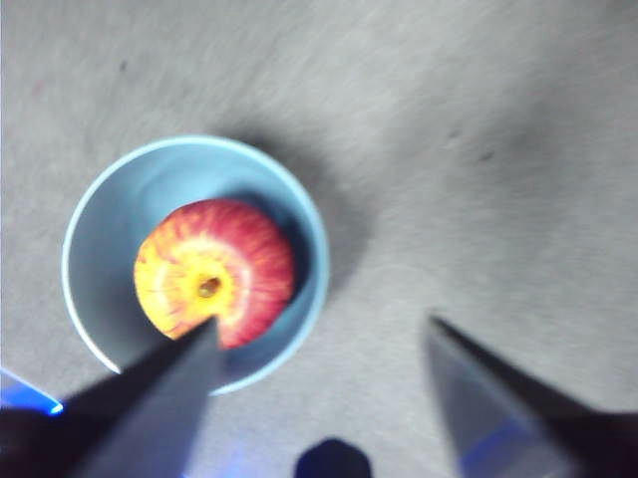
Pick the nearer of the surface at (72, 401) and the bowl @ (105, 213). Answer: The surface at (72, 401).
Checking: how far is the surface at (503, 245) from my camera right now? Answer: Approximately 27.7 centimetres.
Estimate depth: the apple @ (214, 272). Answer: The depth is 20.4 centimetres.
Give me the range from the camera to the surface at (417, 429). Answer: About 27.6 centimetres from the camera.
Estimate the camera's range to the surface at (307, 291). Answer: Around 23.4 centimetres.
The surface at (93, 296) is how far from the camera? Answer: Roughly 22.1 centimetres.
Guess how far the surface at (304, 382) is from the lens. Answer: Somewhere near 27.2 centimetres.
